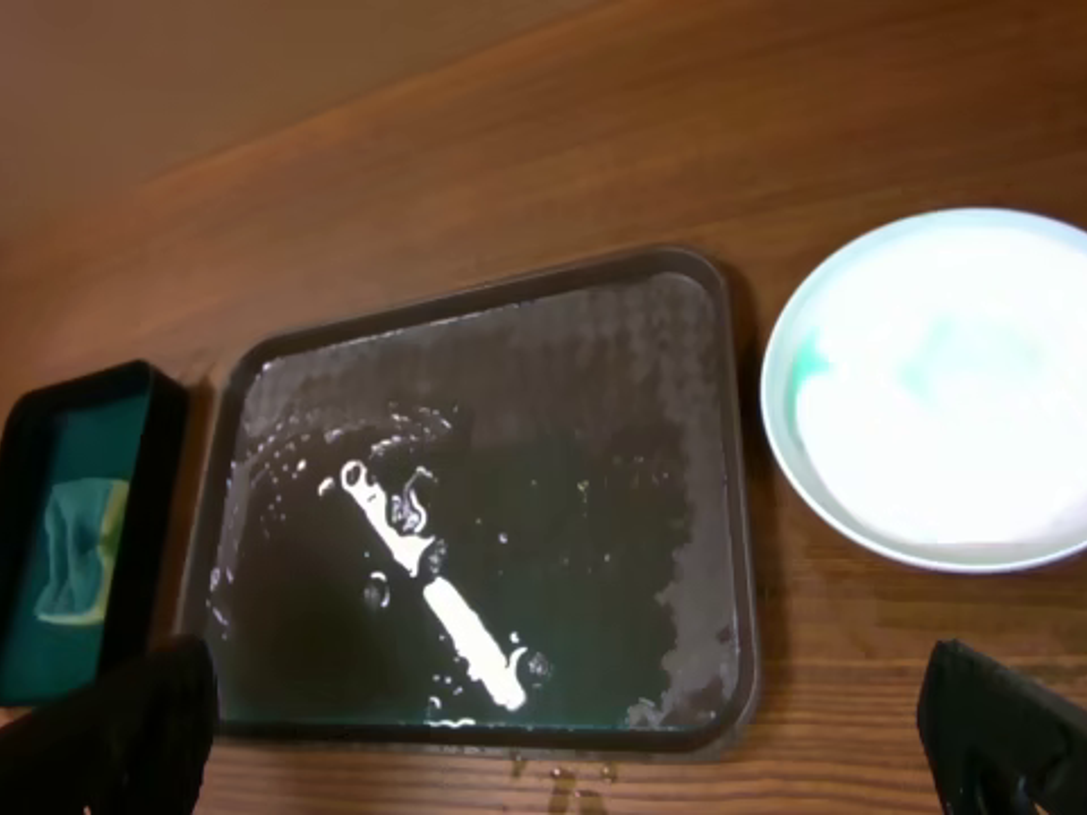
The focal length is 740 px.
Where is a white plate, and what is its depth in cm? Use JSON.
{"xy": [979, 363], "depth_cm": 37.5}
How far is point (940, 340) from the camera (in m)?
0.39
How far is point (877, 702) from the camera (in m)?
0.34
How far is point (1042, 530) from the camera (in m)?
0.34
